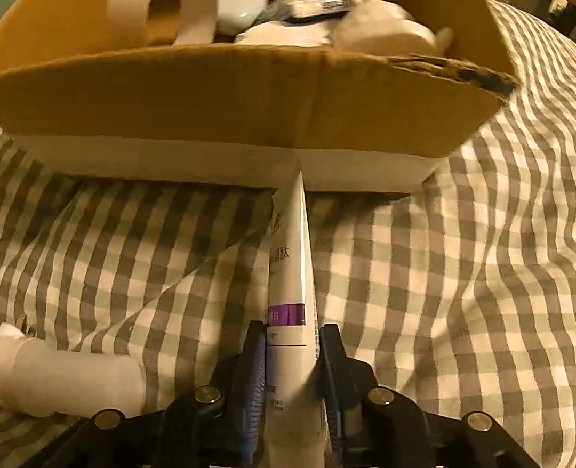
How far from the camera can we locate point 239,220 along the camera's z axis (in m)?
0.155

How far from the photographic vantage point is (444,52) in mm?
107

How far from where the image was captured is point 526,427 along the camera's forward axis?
0.271ft

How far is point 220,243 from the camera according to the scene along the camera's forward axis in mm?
150

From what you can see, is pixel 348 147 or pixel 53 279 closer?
pixel 348 147

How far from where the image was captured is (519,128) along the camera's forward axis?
160 millimetres

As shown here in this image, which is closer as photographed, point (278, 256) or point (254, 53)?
point (254, 53)

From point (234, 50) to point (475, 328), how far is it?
0.136 meters

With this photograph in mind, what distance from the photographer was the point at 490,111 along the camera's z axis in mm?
81

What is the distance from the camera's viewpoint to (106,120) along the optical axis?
9.7 centimetres

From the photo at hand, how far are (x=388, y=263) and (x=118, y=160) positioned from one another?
0.415 feet

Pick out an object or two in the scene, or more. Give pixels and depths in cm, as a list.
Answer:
- checked bed (534, 274): 13.1 cm
- white tube (291, 263): 10.6 cm
- cardboard box (240, 103): 9.0 cm

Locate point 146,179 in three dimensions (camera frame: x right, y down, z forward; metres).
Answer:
(-0.069, -0.027, 0.147)

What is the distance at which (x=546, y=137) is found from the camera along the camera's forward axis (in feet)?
0.511

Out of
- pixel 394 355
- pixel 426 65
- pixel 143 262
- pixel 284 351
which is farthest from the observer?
pixel 143 262

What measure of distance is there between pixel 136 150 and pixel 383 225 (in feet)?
0.364

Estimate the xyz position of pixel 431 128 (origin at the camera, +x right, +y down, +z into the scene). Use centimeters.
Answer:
(4.6, -3.4, 9.4)

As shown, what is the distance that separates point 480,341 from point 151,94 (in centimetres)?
15.1
